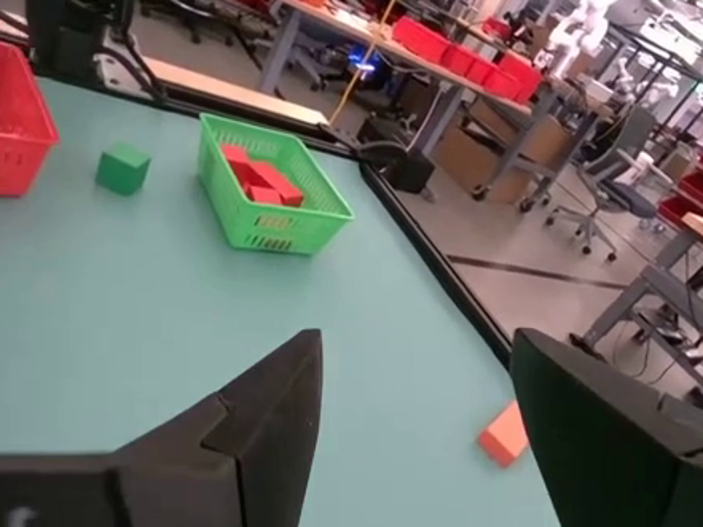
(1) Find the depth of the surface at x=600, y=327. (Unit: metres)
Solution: approx. 2.58 meters
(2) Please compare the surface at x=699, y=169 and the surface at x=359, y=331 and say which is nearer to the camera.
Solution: the surface at x=359, y=331
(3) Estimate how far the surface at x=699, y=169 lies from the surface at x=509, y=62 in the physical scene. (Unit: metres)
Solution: approx. 2.25 meters
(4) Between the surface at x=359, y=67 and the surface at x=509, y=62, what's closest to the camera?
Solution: the surface at x=509, y=62
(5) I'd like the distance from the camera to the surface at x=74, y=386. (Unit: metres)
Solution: approx. 0.28 meters
